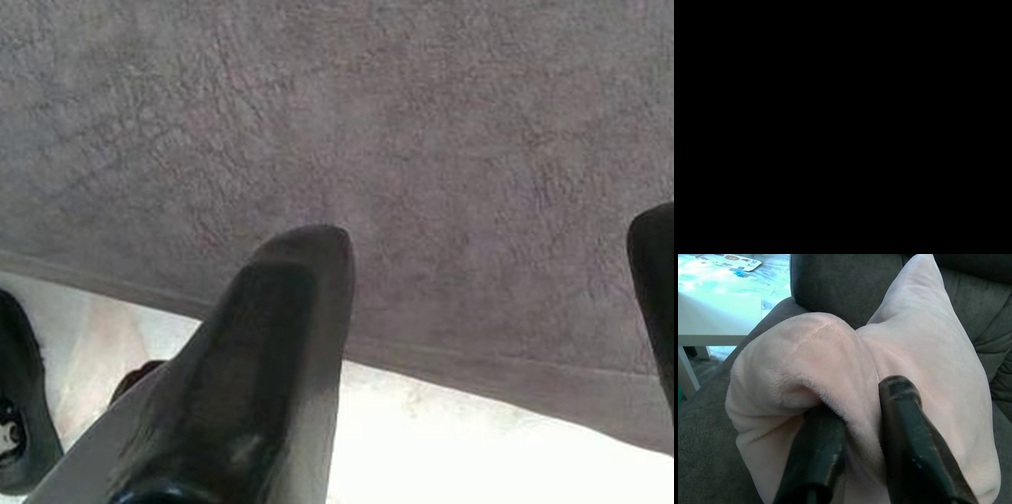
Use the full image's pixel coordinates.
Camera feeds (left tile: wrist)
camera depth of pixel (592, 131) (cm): 19.6
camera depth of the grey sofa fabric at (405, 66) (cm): 19.0
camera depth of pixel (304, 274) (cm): 7.6
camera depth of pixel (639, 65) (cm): 18.9
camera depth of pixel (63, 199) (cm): 22.4
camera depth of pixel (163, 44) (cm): 19.2
